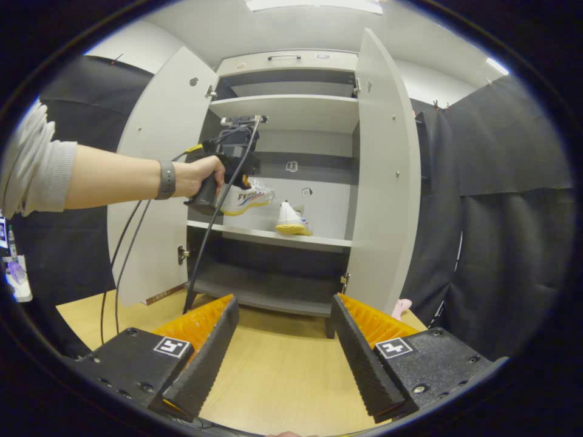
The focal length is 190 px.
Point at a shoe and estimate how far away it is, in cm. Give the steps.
Position in the image: (294, 225)
Opposite edges: (278, 215), (308, 223)
Apparent span = sqrt((308 - 278)^2 + (223 - 215)^2) = 31 px
Physical span ≈ 7.8 cm
Distance = focal length * physical span / apparent span = 190 * 7.8 / 31 = 47.8 cm
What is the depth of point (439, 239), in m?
0.818
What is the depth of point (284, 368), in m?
0.332
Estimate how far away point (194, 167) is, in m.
0.256
